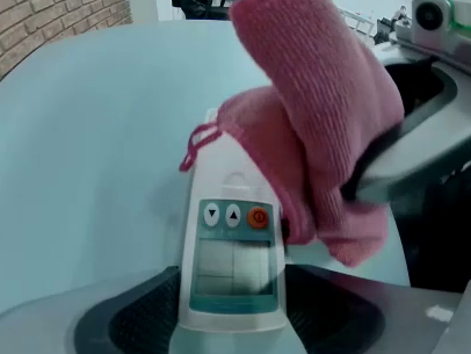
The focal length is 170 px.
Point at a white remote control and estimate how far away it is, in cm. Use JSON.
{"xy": [229, 251], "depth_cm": 9.5}
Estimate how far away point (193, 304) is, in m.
0.08
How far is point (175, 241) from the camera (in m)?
0.11
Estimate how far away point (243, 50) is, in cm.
25.8
